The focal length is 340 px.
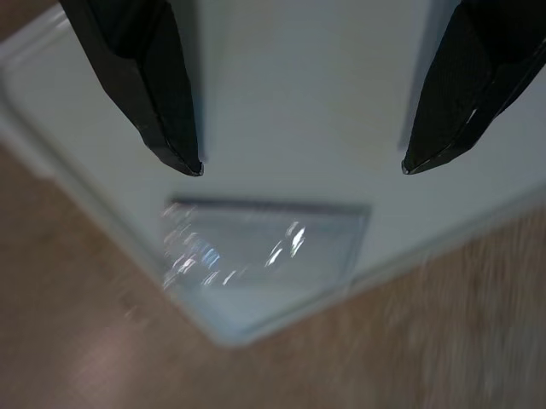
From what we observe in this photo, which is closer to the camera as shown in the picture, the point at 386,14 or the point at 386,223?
the point at 386,14

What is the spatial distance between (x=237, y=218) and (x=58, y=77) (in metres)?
0.062

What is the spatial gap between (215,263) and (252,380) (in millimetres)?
89

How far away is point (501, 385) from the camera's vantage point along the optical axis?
0.625 ft

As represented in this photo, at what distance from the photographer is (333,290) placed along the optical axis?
0.136m

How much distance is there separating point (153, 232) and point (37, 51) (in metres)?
0.059

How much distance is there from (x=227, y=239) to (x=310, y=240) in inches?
1.14

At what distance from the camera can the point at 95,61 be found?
0.214 ft

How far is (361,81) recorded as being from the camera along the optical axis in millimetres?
89

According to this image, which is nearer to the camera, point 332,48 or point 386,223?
point 332,48

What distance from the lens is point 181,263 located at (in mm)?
122

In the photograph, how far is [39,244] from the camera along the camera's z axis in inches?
4.65

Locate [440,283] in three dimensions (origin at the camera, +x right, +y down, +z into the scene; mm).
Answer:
(69, 30, 138)

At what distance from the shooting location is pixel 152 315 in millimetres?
141

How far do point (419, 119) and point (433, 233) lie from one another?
0.149 ft

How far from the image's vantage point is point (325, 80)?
88 millimetres

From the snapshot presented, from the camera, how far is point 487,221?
12.0 cm

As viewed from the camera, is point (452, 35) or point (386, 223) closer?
point (452, 35)

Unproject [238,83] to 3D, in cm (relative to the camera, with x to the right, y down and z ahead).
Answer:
(-0.9, -3.3, 8.7)

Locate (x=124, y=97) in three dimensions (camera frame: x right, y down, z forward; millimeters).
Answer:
(-32, -25, 72)

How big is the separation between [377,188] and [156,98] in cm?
7.1
